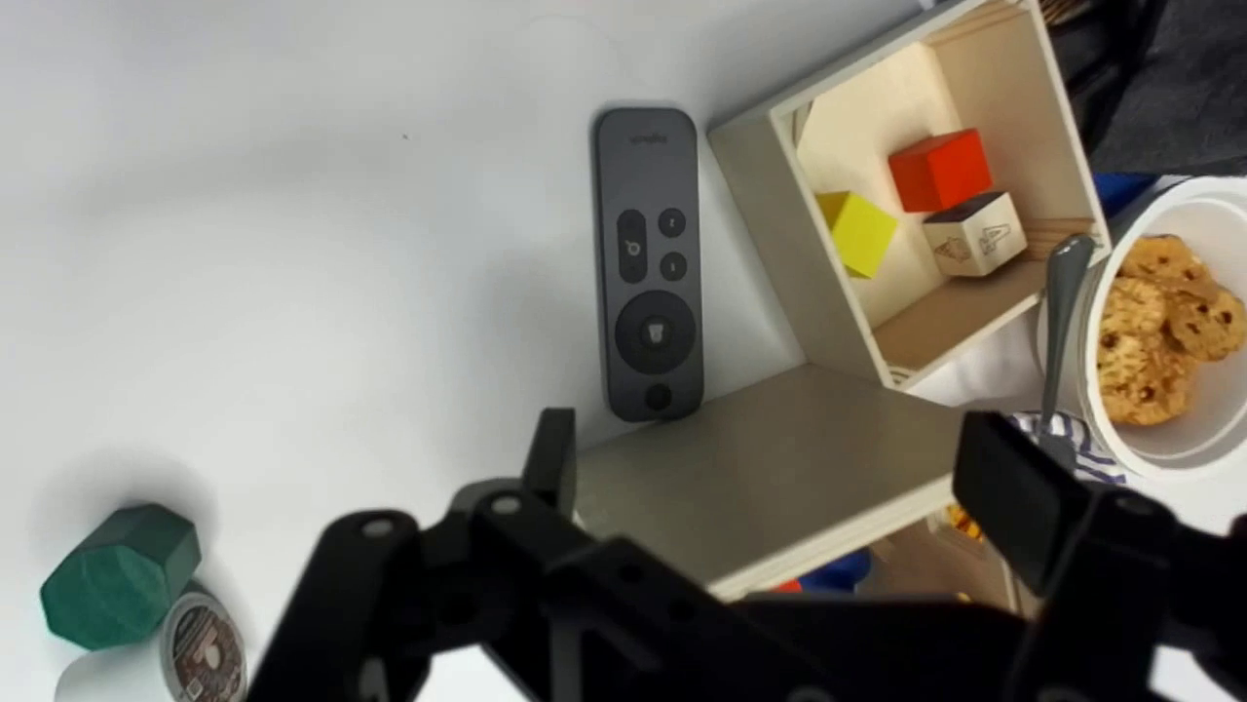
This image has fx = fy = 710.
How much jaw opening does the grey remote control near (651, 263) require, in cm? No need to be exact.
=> 5 cm
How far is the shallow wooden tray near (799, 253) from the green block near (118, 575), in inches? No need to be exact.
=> 11 in
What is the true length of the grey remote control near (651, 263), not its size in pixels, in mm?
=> 140 mm
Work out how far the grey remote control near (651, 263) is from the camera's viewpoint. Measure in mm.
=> 320 mm
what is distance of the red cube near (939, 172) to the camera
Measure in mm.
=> 329 mm
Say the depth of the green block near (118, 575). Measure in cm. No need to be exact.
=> 25 cm
